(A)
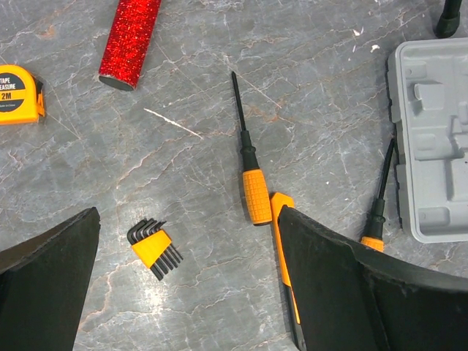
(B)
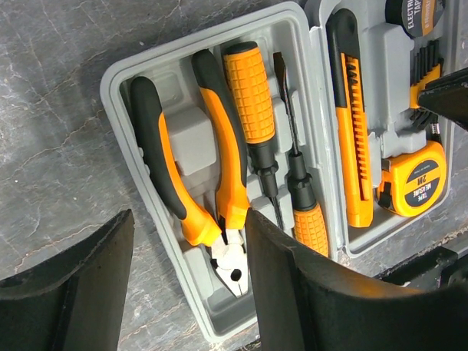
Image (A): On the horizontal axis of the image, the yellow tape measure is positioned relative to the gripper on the left.
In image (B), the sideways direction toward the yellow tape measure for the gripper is right.
